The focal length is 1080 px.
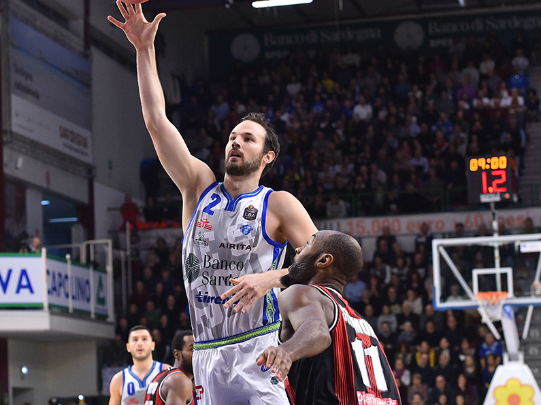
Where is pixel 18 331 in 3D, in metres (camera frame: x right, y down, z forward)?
(-5.32, 2.72, 22.47)

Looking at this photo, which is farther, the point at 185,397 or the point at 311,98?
the point at 311,98

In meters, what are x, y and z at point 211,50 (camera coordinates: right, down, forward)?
(-1.94, -5.03, 35.64)

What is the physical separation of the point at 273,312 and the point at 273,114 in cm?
2484

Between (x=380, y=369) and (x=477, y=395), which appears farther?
(x=477, y=395)

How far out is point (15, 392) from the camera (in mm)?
24863

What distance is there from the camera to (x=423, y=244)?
967 inches

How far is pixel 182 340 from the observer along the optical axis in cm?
810

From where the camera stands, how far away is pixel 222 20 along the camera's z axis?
3485 cm

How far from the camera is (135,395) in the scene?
941cm

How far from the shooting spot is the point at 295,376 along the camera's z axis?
4.73m

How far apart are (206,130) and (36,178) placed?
632cm

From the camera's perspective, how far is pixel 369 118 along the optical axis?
2950 centimetres

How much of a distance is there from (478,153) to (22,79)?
11.3 meters

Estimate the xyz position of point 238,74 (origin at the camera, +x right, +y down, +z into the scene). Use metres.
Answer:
(-0.99, -3.96, 33.34)

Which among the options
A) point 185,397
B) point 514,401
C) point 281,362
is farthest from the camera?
point 514,401

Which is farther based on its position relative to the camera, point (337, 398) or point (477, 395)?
point (477, 395)

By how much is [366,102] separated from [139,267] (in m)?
7.95

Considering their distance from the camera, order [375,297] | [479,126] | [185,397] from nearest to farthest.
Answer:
[185,397] → [375,297] → [479,126]

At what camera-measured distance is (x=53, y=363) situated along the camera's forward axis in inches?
1040

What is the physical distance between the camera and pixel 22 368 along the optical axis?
2488 cm

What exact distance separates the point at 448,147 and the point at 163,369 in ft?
67.0

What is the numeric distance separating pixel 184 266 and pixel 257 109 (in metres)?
25.1
